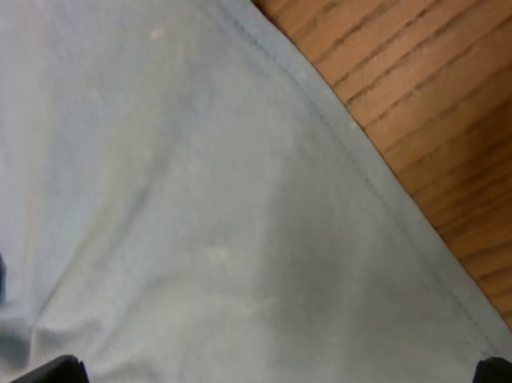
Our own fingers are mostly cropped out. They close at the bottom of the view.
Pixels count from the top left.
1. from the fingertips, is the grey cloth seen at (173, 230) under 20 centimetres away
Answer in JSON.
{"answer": true}
